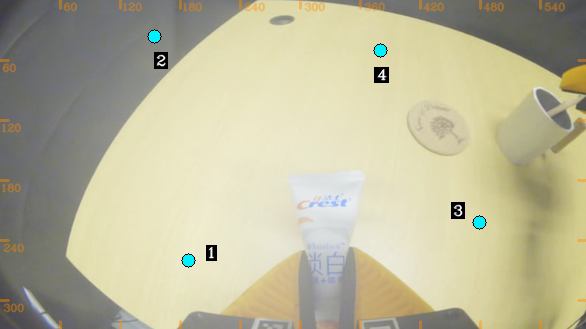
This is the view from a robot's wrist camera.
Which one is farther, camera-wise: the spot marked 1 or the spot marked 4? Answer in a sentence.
The spot marked 4 is farther.

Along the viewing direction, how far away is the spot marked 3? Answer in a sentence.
It's roughly 21.6 centimeters from the lens.

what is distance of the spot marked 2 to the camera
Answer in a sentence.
It's 60.6 centimeters away.

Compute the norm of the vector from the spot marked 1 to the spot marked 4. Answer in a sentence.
It's about 49.0 centimeters.

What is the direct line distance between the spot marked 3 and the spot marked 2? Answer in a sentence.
I get 100.1 centimeters.

